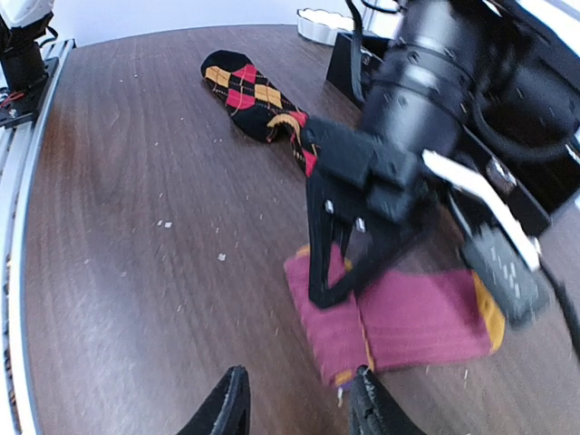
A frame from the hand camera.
depth of point (x=326, y=69)
(A) 75.5 cm
(B) 45.2 cm
B
Can you tell if point (x=130, y=246) is closer to the camera than point (x=438, y=142)?
(A) Yes
(B) No
B
How much distance separates the camera from point (x=433, y=120)?
(A) 13.6 cm
(B) 7.4 cm
A
How far into the scene is point (x=457, y=370), counting from the camera?
(A) 32.5 cm
(B) 58.1 cm
(C) 18.2 cm
C
What's the camera depth reading for point (x=348, y=400)?
(A) 32.3 cm
(B) 63.9 cm
(C) 16.3 cm
C
How far would I have to move to get from point (x=348, y=400) to point (x=438, y=142) in a straight line?
(A) 15.6 cm
(B) 28.0 cm
A
